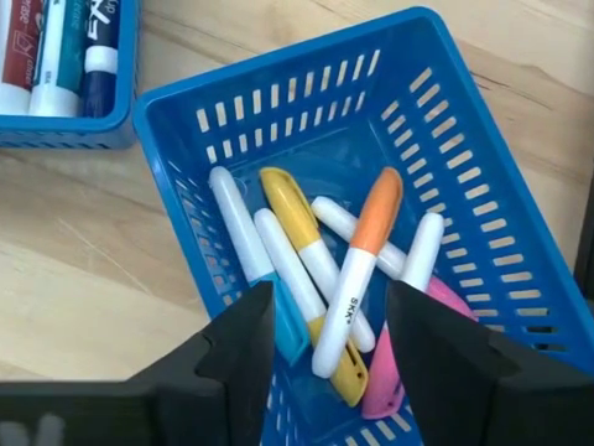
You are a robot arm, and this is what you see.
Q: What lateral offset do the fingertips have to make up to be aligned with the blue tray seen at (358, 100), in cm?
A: right: 1.8 cm
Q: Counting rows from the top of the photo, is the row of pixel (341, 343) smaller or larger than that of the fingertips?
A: larger
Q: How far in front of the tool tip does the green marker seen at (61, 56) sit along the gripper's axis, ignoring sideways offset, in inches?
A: about 3.2 in
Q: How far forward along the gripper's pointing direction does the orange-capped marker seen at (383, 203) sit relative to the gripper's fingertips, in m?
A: about 0.060 m
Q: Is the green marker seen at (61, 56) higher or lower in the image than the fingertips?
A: higher
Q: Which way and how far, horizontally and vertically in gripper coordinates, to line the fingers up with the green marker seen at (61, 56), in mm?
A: left: 105 mm, then up: 64 mm
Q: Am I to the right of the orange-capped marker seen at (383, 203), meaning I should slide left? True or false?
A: false
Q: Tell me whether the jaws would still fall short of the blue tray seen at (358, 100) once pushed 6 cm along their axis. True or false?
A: true
